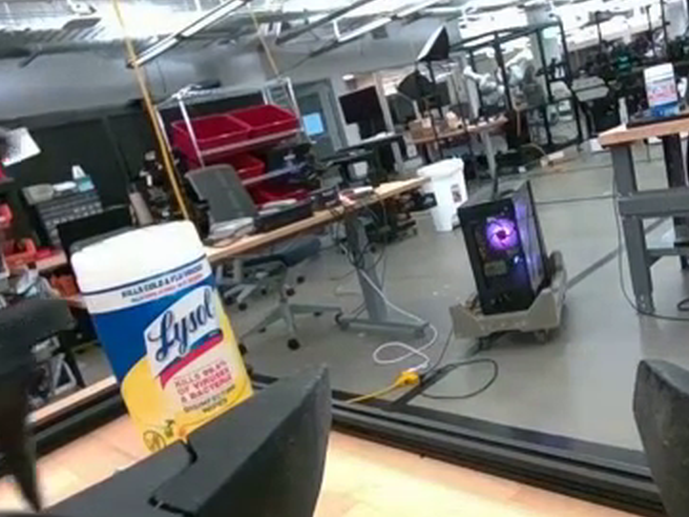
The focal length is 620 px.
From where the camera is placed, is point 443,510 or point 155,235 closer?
point 443,510

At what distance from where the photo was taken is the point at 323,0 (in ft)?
17.090

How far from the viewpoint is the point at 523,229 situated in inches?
100.39

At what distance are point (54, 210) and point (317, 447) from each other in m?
4.647

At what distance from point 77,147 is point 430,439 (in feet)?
15.815

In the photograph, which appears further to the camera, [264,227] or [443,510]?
[264,227]

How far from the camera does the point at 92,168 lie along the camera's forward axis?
15.724 ft

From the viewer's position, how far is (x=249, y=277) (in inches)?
152.92

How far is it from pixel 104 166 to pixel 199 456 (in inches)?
200.79

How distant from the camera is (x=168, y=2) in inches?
201.30

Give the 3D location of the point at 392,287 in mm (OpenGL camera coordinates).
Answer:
(318, -188, -4006)

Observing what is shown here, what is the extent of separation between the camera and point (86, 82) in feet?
16.564

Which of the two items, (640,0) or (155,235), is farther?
(640,0)

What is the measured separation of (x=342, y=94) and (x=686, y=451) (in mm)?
5297

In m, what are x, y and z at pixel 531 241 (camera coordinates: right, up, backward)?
(0.812, 0.074, -2.618)

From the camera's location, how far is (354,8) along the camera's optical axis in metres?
5.112

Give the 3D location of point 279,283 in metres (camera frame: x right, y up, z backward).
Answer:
(-0.373, -0.152, -3.780)

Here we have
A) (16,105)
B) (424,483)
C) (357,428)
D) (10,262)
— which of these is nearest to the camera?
(424,483)

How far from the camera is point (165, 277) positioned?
0.528 m

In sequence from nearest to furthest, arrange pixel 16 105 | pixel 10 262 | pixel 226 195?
1. pixel 10 262
2. pixel 226 195
3. pixel 16 105

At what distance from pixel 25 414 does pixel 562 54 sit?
5.132 m

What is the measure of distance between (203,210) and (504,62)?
2.766m

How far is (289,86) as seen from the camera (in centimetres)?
521.3
